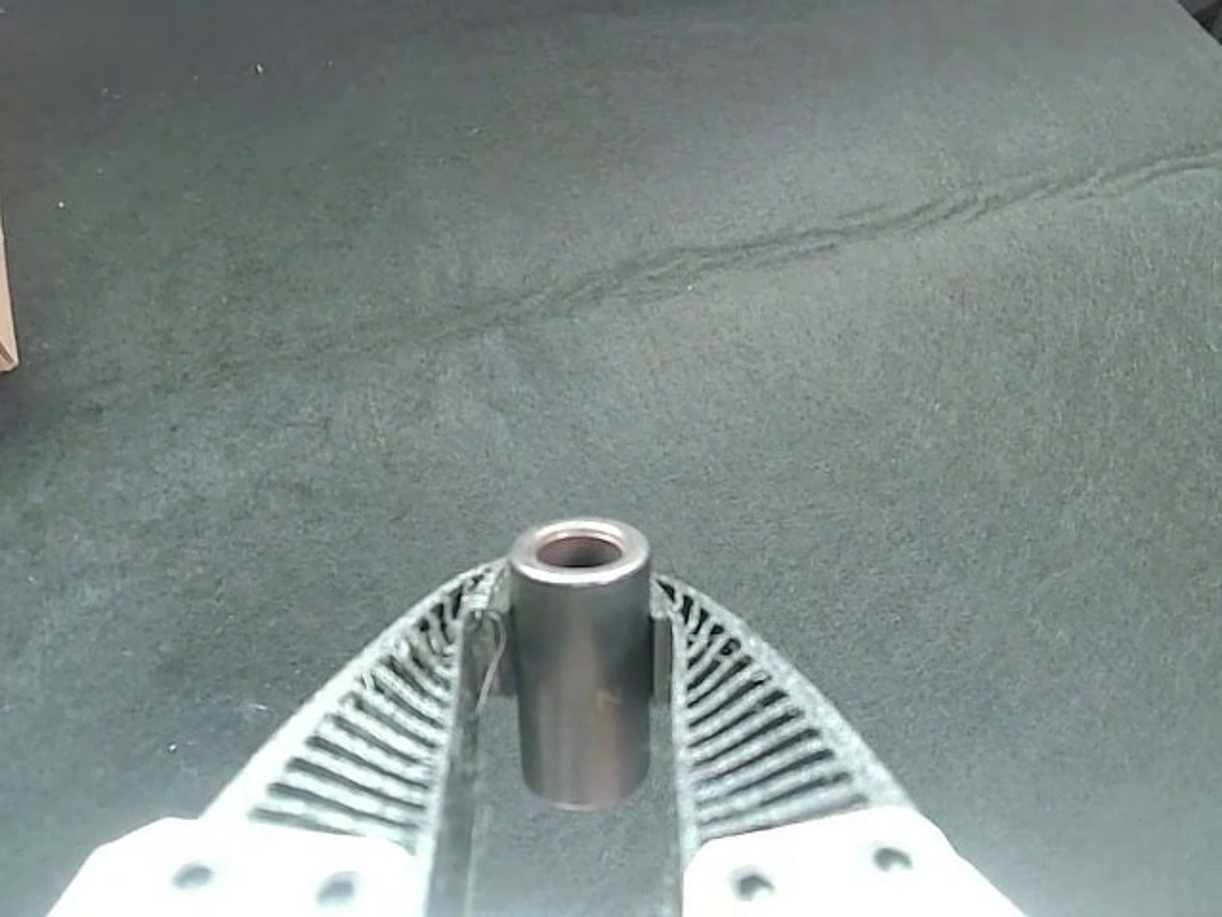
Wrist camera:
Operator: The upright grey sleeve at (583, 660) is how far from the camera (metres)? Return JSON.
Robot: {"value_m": 0.118}
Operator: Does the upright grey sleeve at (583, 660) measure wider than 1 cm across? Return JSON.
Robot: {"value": true}
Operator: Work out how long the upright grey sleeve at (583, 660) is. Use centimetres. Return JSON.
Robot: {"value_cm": 4.2}
